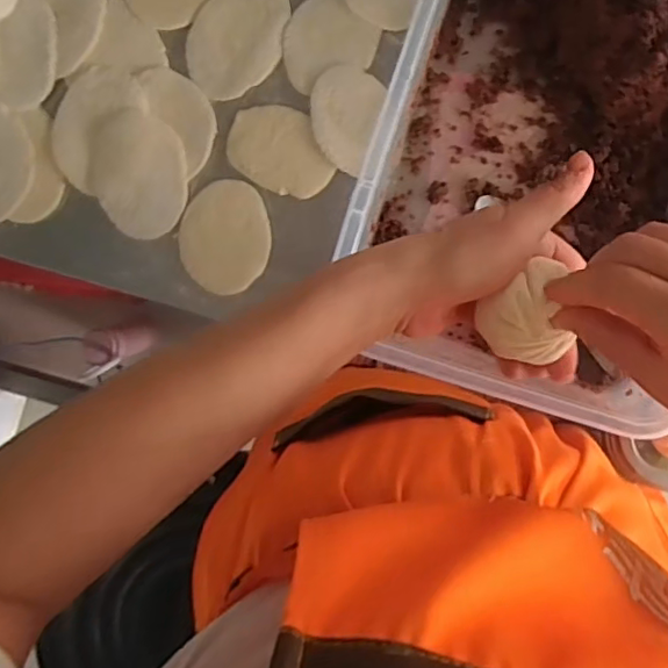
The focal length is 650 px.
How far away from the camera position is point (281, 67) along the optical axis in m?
0.544

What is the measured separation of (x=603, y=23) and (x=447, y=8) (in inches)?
5.23

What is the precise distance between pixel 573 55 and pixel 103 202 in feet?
1.360

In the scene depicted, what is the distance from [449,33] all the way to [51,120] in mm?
340

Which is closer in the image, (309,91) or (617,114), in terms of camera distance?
(617,114)

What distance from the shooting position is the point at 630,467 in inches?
20.85

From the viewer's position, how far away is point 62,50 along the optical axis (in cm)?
54.7

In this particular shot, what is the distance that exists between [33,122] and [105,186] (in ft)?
0.253

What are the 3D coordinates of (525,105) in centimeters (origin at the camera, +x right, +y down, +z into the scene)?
(16.9, -20.2, 53.1)

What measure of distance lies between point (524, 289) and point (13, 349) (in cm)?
104.9

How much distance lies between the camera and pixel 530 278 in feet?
1.000

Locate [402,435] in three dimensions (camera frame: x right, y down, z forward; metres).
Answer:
(0.046, 0.060, 0.425)

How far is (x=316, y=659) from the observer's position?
21.4cm

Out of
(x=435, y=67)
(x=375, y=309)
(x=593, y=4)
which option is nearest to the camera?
(x=375, y=309)

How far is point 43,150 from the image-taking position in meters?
0.558

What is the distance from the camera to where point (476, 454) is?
39.7 cm

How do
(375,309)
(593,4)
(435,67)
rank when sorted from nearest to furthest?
(375,309) < (593,4) < (435,67)

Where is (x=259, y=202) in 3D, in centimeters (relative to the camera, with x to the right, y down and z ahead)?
(-6.1, -11.6, 56.2)

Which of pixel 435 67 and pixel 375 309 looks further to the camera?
pixel 435 67

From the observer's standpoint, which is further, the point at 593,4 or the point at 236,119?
the point at 236,119

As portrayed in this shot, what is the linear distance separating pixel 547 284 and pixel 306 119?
32.0 cm

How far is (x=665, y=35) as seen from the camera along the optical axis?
432 millimetres

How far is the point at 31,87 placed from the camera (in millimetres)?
553
